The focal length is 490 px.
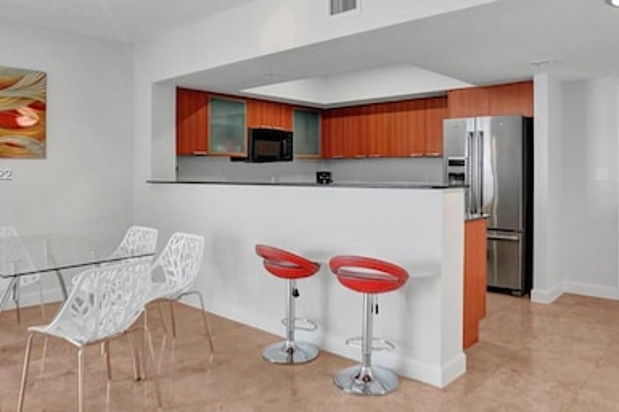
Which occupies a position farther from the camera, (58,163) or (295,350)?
(58,163)

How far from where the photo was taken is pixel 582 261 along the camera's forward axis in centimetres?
496

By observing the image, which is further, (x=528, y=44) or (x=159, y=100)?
(x=159, y=100)

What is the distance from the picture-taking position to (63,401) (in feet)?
8.92

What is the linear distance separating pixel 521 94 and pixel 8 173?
4917mm

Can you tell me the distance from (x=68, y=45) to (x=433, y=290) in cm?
401

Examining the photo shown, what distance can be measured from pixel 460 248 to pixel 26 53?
4058 millimetres

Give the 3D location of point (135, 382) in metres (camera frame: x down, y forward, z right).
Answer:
(1.00, 2.93, -0.99)

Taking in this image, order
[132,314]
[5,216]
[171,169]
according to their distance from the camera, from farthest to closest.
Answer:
[171,169] → [5,216] → [132,314]

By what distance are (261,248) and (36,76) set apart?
112 inches

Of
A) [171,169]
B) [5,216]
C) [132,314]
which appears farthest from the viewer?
[171,169]

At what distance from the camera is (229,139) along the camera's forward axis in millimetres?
5815

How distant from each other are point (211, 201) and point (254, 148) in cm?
174

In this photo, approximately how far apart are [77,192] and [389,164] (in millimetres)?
3960

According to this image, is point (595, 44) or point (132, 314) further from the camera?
point (595, 44)

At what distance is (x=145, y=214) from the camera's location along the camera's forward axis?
5.05 meters

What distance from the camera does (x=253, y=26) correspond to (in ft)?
12.6

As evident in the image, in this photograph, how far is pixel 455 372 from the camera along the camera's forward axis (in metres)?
3.01

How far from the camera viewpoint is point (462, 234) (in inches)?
123

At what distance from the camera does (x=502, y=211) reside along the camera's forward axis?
16.3 ft

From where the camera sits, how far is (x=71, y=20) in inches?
167

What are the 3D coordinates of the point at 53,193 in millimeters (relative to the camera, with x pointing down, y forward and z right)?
(-124, 4652, -2372)

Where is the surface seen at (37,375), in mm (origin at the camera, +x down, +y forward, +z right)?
(998, 3045, -1611)
